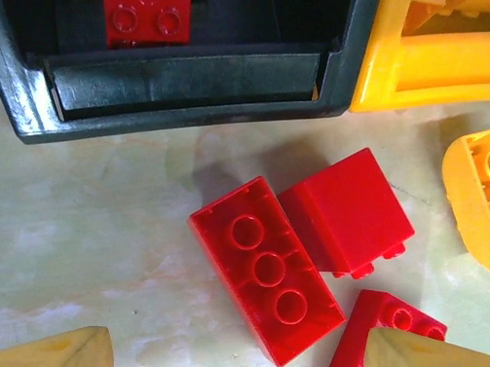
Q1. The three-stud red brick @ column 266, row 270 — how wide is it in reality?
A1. About 3.3 centimetres.

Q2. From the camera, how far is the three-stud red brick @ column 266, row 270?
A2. About 14.5 centimetres.

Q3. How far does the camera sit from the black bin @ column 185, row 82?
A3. About 12.9 centimetres.

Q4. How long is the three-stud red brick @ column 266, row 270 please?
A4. About 6.3 centimetres.

